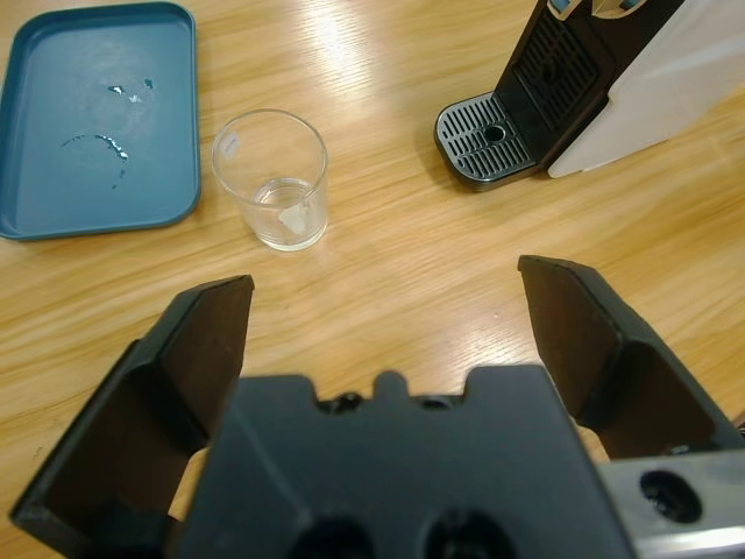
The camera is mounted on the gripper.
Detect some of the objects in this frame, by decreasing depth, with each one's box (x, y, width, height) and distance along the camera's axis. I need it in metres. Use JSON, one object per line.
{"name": "clear glass cup", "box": [212, 109, 116, 143], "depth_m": 0.304}
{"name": "blue tray", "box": [0, 2, 200, 238], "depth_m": 0.300}
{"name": "black coffee machine", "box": [434, 0, 311, 191], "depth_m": 0.240}

